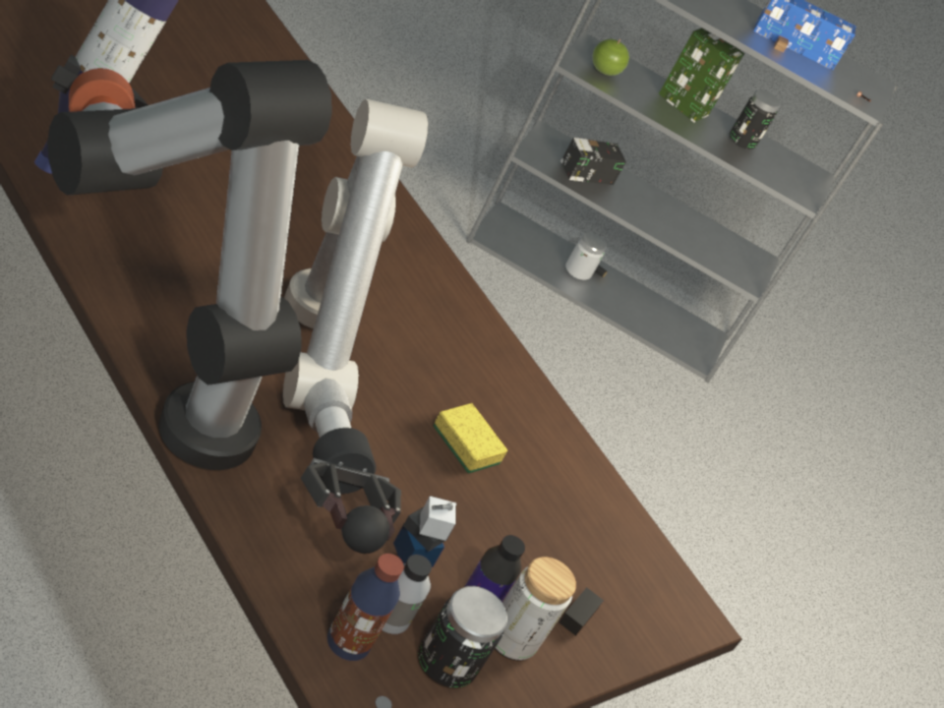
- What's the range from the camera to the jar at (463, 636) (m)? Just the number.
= 1.85
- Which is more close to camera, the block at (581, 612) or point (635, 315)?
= block at (581, 612)
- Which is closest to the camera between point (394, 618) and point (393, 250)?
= point (394, 618)
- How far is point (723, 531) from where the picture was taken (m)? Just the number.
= 3.29
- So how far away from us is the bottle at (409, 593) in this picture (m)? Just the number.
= 1.89
